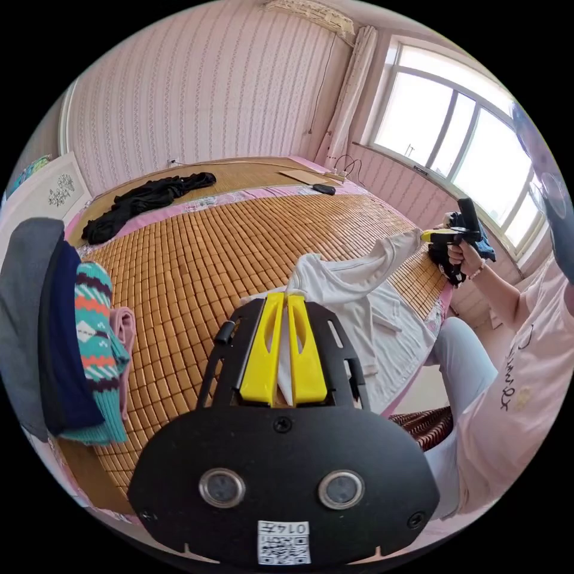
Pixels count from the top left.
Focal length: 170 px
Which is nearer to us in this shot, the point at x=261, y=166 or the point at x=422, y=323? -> The point at x=422, y=323
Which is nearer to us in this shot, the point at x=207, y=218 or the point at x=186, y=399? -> The point at x=186, y=399
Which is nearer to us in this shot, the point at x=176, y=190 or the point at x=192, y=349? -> The point at x=192, y=349
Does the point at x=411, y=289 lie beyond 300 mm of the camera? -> Yes
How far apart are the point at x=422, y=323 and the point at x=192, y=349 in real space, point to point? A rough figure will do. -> 597 mm
